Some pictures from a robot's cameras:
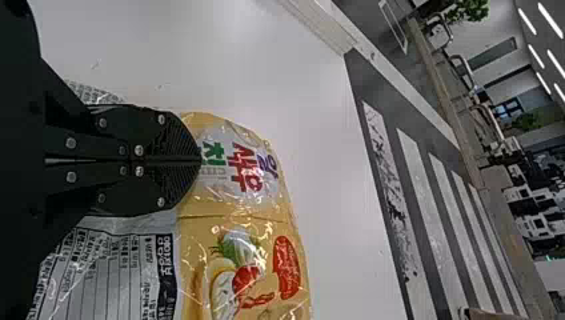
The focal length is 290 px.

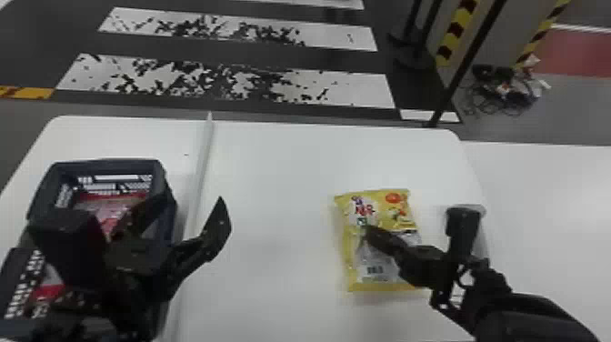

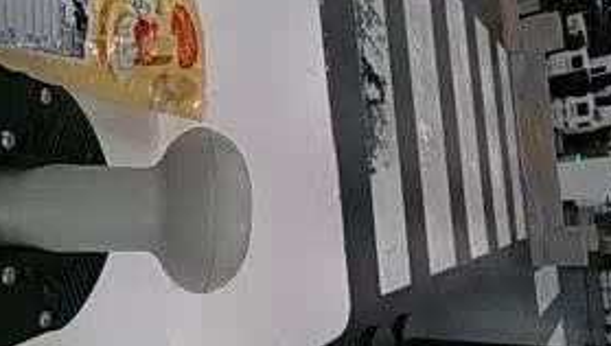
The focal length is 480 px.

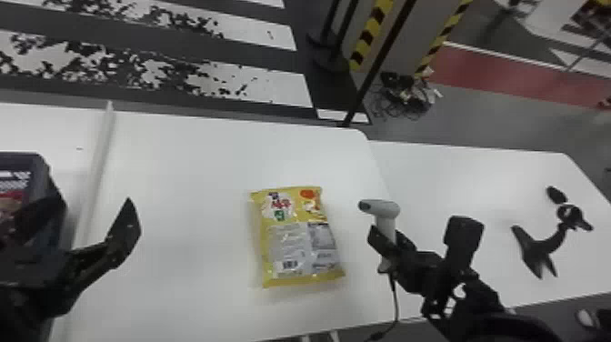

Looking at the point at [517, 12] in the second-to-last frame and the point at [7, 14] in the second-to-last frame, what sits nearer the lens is the point at [7, 14] in the second-to-last frame.
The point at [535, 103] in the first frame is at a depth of 11.78 m.
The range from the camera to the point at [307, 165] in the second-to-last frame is 0.56 m.
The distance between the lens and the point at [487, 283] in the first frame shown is 3.58 m.
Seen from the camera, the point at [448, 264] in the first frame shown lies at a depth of 2.83 m.
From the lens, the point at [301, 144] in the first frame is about 0.40 m away.
